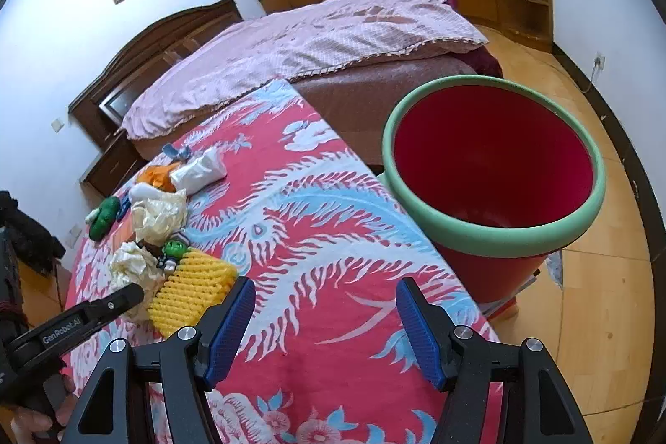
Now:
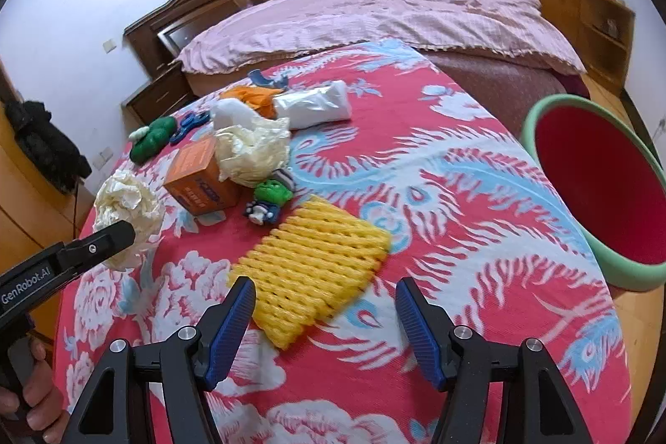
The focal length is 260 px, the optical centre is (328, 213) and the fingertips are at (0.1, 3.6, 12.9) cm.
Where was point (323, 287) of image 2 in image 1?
[194, 309]
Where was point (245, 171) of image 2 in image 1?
[151, 238]
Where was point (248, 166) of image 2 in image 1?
[152, 234]
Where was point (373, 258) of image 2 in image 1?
[220, 284]
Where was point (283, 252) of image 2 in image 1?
[174, 289]
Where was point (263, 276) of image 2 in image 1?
[164, 307]
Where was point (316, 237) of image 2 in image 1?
[191, 277]
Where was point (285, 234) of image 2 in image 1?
[175, 278]
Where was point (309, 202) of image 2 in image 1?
[187, 253]
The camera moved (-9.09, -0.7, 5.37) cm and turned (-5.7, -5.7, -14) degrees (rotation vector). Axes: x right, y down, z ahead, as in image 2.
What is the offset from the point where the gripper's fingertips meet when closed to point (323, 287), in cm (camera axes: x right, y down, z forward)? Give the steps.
Same point in image 1: (194, 309)
Lens distortion: too large to triangulate
Depth by eye ≈ 12.3 cm
Right of the camera = (x - centre x) × depth / focal length = (323 - 328) × 12.3 / 260 = -0.2 cm
Down from the camera = (y - centre y) × depth / focal length = (287 - 213) × 12.3 / 260 = 3.5 cm
Offset = (right, down, depth) - fingertips = (-0.2, 3.5, 12.3) - (0.1, 3.6, 12.9) = (-0.3, -0.1, -0.6) cm
Is that point where the fingertips would close? yes
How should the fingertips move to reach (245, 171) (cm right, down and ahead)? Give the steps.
Same point in image 1: (151, 238)
Lens distortion: too large to triangulate
Depth by eye ≈ 16.2 cm
Right of the camera ≈ -5.4 cm
Down from the camera ≈ -2.7 cm
Offset = (right, down, depth) - fingertips = (-5.4, -2.7, 16.2) - (0.1, 3.6, 12.9) = (-5.5, -6.3, 3.3) cm
Is that point where the fingertips would close? no
